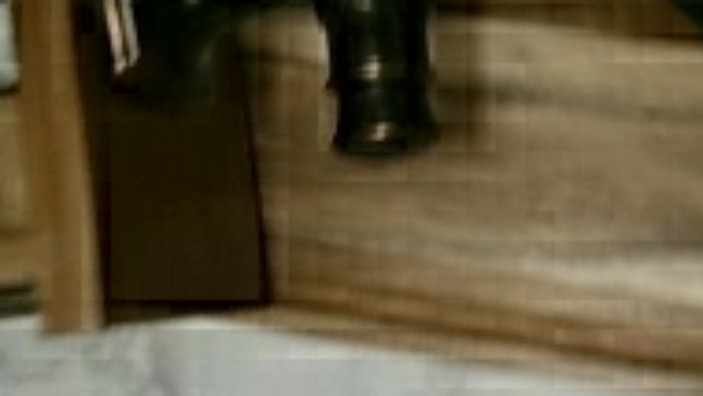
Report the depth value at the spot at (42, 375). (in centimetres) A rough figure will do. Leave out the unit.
35

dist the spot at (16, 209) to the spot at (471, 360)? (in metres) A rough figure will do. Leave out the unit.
0.13

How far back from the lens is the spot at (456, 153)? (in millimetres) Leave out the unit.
306

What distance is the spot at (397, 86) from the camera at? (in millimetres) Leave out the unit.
243

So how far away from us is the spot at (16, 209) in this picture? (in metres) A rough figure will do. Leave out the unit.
0.32

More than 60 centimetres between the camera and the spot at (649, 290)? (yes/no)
no

